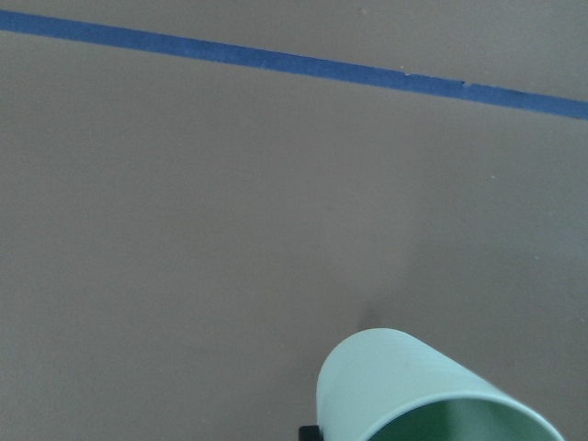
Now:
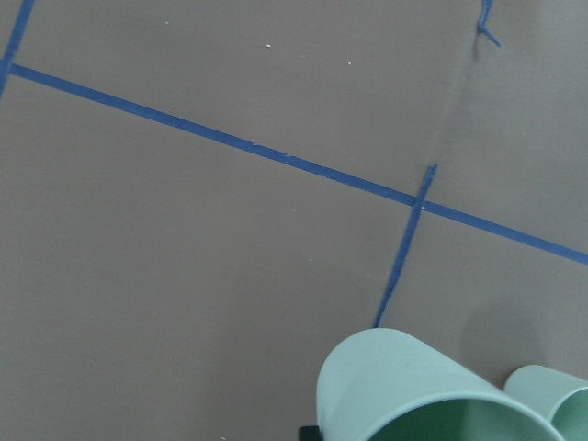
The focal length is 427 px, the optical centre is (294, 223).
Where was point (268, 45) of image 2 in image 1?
out of view
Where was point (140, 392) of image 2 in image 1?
out of view
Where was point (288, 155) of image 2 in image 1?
[470, 85]
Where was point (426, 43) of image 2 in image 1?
out of view
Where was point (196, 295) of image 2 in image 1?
hidden
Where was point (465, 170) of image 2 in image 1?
out of view
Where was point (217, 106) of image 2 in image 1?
[334, 20]
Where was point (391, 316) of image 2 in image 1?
out of view
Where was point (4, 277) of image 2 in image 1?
[16, 394]
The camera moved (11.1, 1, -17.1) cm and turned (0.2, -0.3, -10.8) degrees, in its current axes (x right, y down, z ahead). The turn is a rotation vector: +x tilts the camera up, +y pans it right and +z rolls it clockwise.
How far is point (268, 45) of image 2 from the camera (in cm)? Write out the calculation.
Match in image 1: out of view, so can't triangulate
Depth ≈ 39.2 cm
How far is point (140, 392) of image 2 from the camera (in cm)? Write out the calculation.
Match in image 1: out of view, so can't triangulate
Depth ≈ 38.7 cm
